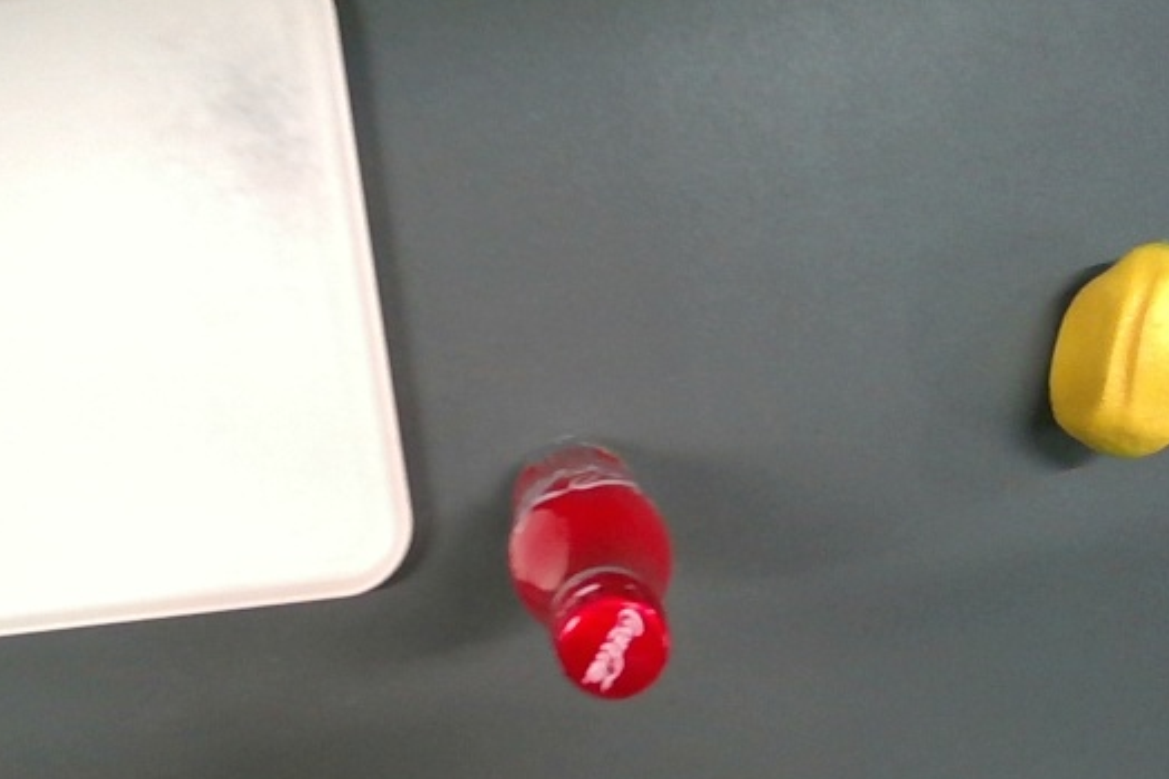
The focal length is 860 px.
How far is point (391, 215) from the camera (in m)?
0.353
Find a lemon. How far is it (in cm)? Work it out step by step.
Pixel: (1129, 353)
Edges: (1125, 255), (1125, 458)
Span in pixels = 458 - 255 = 203 px
True span ~ 7.9 cm
Depth = focal length * true span / span in pixels = 860 * 7.9 / 203 = 33.5 cm
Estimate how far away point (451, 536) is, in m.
0.382
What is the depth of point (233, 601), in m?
0.387
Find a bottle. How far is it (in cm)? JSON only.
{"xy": [590, 563], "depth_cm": 22.8}
